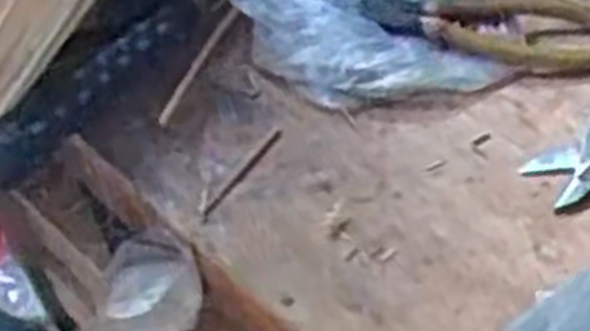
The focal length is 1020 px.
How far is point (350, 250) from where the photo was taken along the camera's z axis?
1.747 feet

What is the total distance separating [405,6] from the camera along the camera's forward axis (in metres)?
0.602

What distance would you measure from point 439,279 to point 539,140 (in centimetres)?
11.3

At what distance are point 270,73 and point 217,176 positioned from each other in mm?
76

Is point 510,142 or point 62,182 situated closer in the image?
point 510,142

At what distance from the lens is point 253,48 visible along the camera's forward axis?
0.613m

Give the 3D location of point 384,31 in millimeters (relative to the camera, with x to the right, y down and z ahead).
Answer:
(52, -78, 596)

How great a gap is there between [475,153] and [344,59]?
94mm

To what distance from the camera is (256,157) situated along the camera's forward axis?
1.898ft

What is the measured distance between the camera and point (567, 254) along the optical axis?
0.524 metres

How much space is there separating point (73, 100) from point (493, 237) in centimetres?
24.5

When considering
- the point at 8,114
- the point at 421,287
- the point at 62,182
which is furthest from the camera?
the point at 62,182

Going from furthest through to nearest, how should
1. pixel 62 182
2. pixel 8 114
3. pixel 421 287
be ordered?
pixel 62 182 → pixel 8 114 → pixel 421 287

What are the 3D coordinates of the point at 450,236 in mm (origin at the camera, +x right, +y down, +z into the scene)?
(81, 37, 533)

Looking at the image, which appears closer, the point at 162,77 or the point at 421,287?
the point at 421,287

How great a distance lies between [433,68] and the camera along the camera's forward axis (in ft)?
1.938

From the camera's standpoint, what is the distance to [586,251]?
525 millimetres

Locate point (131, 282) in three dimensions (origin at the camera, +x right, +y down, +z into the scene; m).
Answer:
(-0.088, 0.064, 0.584)

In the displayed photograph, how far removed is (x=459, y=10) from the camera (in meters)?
0.611

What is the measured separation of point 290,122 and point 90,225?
0.558 ft

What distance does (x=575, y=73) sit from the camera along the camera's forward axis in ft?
1.971

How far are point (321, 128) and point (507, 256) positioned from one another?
5.18 inches

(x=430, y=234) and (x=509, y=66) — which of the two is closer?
(x=430, y=234)
